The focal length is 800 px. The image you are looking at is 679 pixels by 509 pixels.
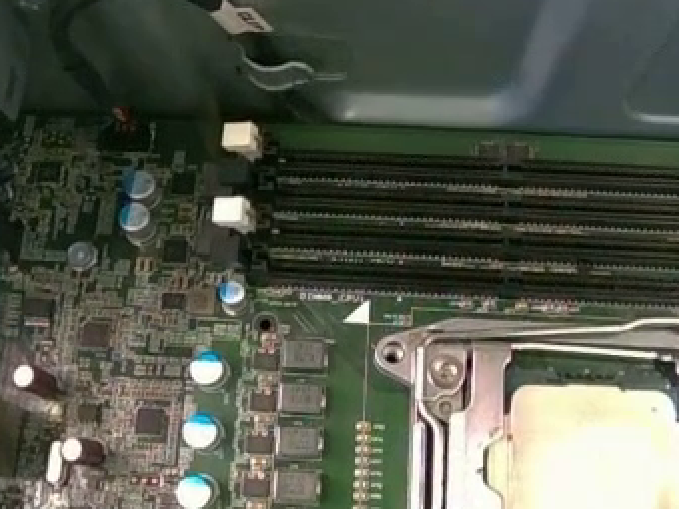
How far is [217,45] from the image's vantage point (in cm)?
18.9

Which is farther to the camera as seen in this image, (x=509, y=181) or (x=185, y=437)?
(x=509, y=181)

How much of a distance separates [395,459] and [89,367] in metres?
0.08

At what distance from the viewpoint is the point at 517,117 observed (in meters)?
0.22

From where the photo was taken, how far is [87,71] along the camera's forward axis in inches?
7.34

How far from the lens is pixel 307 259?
0.21 m

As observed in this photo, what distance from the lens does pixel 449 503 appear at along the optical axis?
182 mm

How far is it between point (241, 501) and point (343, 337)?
0.155ft

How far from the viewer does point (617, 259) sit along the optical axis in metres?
0.20

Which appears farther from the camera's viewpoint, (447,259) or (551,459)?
(447,259)

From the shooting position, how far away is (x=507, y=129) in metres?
0.22

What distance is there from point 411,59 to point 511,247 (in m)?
0.05

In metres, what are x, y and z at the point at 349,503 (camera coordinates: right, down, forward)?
(0.002, 0.059, 0.187)

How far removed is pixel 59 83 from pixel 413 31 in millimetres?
92

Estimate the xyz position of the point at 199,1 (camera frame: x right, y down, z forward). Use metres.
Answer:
(-0.030, -0.055, 0.172)

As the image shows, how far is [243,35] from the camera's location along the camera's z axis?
18.7 cm
